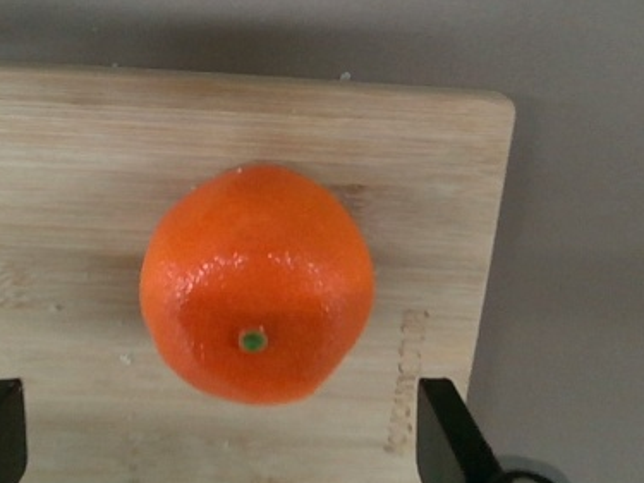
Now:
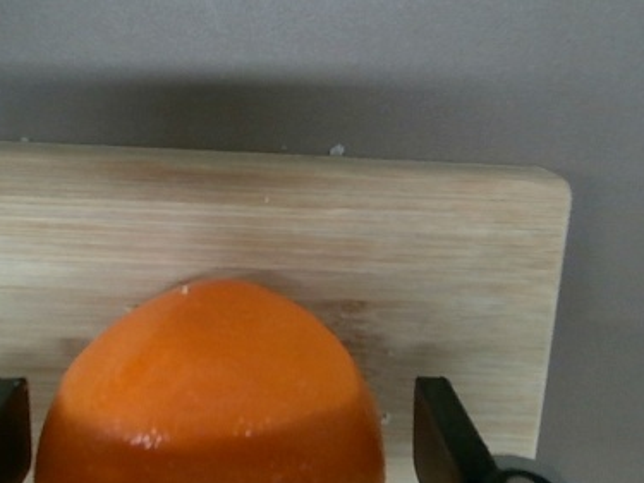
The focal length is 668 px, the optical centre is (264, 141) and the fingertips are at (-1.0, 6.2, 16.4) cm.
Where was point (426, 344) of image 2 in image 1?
[406, 217]
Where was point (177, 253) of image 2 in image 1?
[229, 148]
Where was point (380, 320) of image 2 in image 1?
[373, 199]
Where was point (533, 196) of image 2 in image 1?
[486, 111]
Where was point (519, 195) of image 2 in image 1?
[477, 110]
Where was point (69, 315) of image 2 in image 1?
[150, 192]
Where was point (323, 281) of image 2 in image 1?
[334, 170]
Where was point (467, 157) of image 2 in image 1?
[441, 82]
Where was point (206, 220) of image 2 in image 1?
[250, 125]
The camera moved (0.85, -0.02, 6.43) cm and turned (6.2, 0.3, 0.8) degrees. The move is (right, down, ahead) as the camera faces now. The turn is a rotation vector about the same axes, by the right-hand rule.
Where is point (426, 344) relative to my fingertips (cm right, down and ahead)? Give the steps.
Match in image 1: (406, 217)
Lens distortion: small
With the camera's turn undone = (406, 217) rotated by (-6.2, -0.3, -0.8) degrees = (406, 289)
Shift in y = 289 - 344 = -55 px
Pixels from centre = 289 - 141 = 148 px
Depth = (focal length * move down - pixels from centre * move ahead) / shift = (668 * (-0.02) - 148 * 6.43) / (-55) = (-13.36 - 951.64) / (-55) = -965 / (-55) = 17.5 cm
Right of the camera = (x - centre x) * depth / focal length = (426 - 264) * 17.5 / 668 = 4.2 cm
Down from the camera = (y - centre y) * depth / focal length = (344 - 141) * 17.5 / 668 = 5.3 cm
From the fingertips = (right, down, depth) - fingertips = (4.2, 5.3, 17.5) - (-1.0, 6.2, 16.4) = (5.2, -0.9, 1.1) cm
Between the fingers? no
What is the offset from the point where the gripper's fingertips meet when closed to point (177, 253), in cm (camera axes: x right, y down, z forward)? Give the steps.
Match in image 1: (229, 148)
Lens distortion: small
With the camera's turn undone = (229, 148) rotated by (-6.2, -0.3, -0.8) degrees = (226, 221)
Shift in x = 226 - 177 = 49 px
Pixels from centre = 226 - 264 = -38 px
Depth = (focal length * move right - pixels from centre * move ahead) / shift = (668 * 0.85 - (-38) * 6.43) / 49 = (567.8 - (-244.34)) / 49 = 812.14 / 49 = 16.6 cm
Right of the camera = (x - centre x) * depth / focal length = (177 - 264) * 16.6 / 668 = -2.2 cm
Down from the camera = (y - centre y) * depth / focal length = (253 - 141) * 16.6 / 668 = 2.8 cm
From the fingertips = (right, down, depth) - fingertips = (-2.2, 2.8, 16.6) - (-1.0, 6.2, 16.4) = (-1.2, -3.4, 0.2) cm
Between the fingers? no
